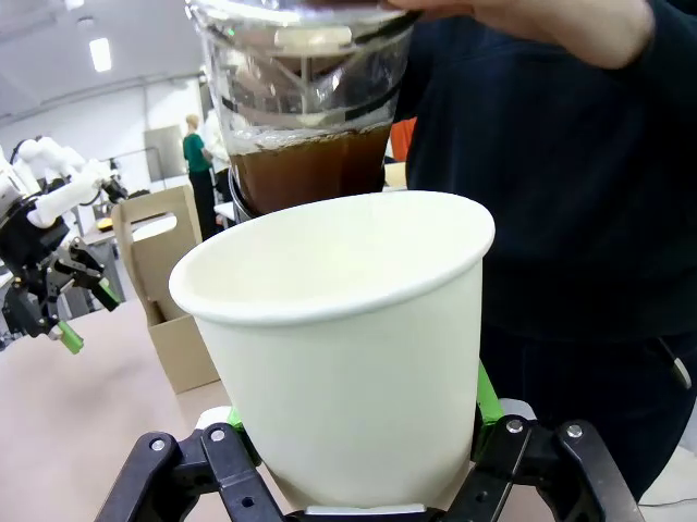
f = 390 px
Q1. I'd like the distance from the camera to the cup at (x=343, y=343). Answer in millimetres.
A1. 67 millimetres

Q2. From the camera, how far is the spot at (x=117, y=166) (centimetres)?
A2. 520.4 centimetres

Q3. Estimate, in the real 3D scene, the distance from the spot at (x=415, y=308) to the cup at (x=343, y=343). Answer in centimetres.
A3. 1.4 centimetres

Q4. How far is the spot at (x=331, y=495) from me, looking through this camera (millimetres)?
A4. 89 millimetres

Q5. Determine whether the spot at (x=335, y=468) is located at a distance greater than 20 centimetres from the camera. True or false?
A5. False

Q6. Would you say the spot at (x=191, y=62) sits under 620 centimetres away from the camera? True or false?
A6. True

